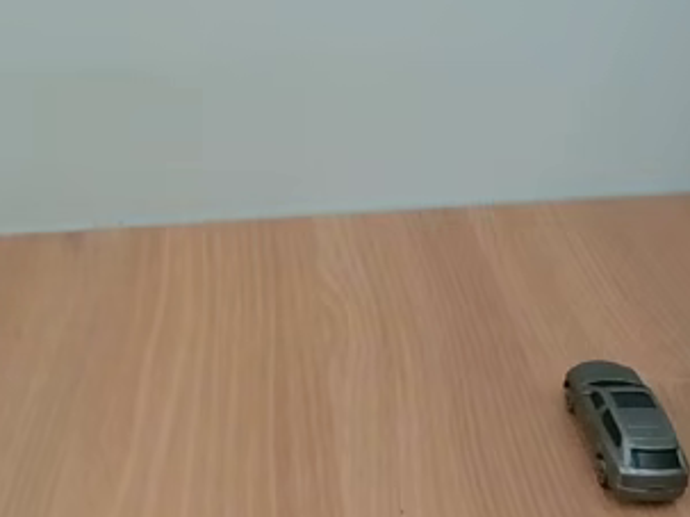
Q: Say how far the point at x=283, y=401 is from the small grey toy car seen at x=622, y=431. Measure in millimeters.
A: 128
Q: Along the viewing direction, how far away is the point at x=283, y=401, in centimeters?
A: 35.0
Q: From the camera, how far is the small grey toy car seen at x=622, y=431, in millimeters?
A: 303
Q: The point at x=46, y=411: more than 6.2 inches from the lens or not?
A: yep
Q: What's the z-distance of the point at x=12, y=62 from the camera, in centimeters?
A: 43.4
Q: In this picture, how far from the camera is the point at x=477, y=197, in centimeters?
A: 49.8
